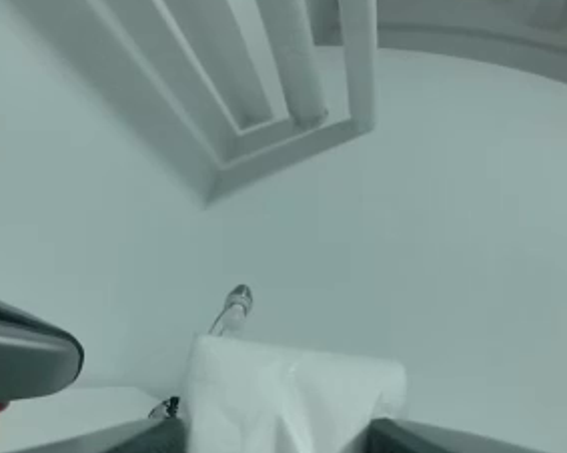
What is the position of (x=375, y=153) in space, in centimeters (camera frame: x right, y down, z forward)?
(33.0, -26.6, 107.2)

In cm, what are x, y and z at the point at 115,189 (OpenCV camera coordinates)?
(-45.6, -11.1, 76.2)

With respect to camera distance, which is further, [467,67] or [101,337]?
[467,67]

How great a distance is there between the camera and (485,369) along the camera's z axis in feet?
2.224

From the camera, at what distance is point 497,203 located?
0.878 meters

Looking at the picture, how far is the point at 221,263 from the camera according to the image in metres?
1.018

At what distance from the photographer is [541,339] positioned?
0.670 m

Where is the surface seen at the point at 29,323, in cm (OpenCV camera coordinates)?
(-11.5, 4.1, 10.6)

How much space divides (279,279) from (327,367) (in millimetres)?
839

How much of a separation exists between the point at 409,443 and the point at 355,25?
96.1 cm

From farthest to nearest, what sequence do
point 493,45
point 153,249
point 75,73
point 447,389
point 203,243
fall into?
point 493,45, point 203,243, point 153,249, point 447,389, point 75,73

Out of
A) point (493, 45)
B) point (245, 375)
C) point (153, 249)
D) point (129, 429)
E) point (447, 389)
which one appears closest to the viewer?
point (129, 429)

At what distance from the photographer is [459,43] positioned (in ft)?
4.801

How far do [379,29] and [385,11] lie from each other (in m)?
0.216

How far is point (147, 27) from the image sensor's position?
771 mm

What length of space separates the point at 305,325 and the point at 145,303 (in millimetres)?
522

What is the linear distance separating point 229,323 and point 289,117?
952mm

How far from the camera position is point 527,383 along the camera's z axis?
2.064 feet

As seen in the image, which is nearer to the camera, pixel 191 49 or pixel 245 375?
pixel 245 375

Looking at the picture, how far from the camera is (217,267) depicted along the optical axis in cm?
101.5

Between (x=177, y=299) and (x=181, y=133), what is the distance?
0.573 m

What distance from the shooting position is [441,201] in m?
0.928

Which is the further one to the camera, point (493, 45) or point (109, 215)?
point (493, 45)
